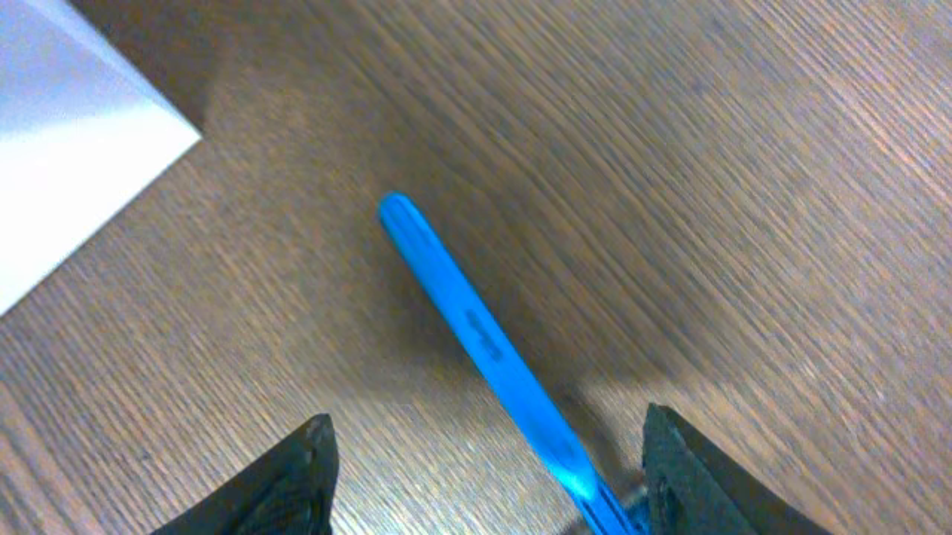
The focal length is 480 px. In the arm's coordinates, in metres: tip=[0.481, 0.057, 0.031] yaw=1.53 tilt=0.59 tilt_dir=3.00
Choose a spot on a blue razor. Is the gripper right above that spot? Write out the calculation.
Blue razor: pixel (524, 399)
Spot straight below the gripper: (462, 415)
Gap right in the image: about 0.014 m
Gap up in the image: about 0.007 m
Image right, in the arm's axes = (cos(yaw), sin(yaw)) = (cos(1.53), sin(1.53)) = (0.041, 0.999)
Image up, in the arm's axes = (-sin(yaw), cos(yaw)) = (-0.999, 0.041)
Move = gap right * image right + gap up * image up = 0.014 * (0.041, 0.999) + 0.007 * (-0.999, 0.041) = (-0.006, 0.014) m
Target = tip + move = (0.481, 0.057) + (-0.006, 0.014) = (0.475, 0.071) m
Length of the move = sqrt((-0.006)^2 + 0.014^2) = 0.015 m
Lined up (within 0.02 m)? 0.015 < 0.02, so yes
